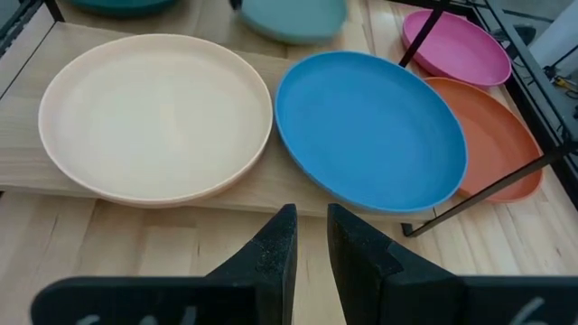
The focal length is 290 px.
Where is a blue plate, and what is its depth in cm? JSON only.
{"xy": [370, 129], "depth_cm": 31.0}
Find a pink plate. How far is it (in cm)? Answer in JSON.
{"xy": [461, 54], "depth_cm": 52.1}
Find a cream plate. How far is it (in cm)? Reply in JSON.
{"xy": [155, 116], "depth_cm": 27.0}
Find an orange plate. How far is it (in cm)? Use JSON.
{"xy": [502, 147], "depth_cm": 40.1}
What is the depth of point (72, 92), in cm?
26.1
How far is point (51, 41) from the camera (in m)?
0.308
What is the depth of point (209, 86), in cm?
29.8
